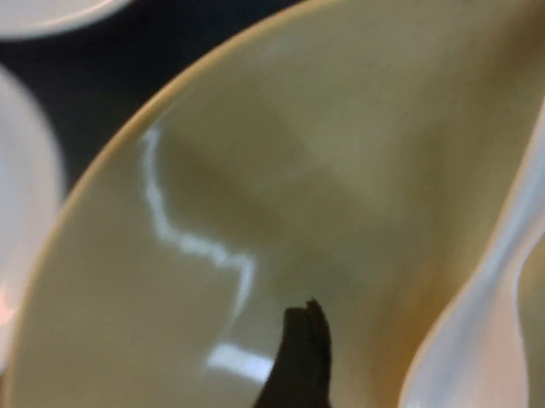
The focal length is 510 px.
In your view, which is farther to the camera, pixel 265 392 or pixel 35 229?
pixel 35 229

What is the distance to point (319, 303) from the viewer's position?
0.18 meters

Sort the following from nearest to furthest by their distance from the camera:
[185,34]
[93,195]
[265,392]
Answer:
[265,392], [93,195], [185,34]

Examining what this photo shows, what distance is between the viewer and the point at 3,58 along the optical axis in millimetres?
205

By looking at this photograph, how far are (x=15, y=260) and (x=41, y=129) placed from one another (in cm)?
5.4

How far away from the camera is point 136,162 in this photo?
5.44 inches

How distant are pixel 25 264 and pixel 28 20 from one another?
0.09 metres

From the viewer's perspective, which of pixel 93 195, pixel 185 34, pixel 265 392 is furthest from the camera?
pixel 185 34

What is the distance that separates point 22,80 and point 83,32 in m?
0.03

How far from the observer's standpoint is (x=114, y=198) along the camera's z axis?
145mm

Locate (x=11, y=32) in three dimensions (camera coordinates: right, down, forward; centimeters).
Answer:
(-9.2, -6.0, 17.9)

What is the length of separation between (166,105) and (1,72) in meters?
0.11

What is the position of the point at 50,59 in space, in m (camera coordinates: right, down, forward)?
(-0.088, -0.058, 0.203)

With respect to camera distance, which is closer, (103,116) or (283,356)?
(283,356)

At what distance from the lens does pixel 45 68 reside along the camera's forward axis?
204 mm

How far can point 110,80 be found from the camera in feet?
0.66

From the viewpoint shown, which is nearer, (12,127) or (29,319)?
(29,319)

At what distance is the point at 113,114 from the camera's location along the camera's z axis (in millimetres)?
204

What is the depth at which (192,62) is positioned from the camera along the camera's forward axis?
0.648ft

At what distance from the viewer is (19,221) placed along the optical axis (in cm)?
20.4

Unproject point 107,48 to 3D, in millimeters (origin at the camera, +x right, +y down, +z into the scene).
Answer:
(-65, -61, 200)

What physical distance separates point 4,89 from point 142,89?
2.08 inches
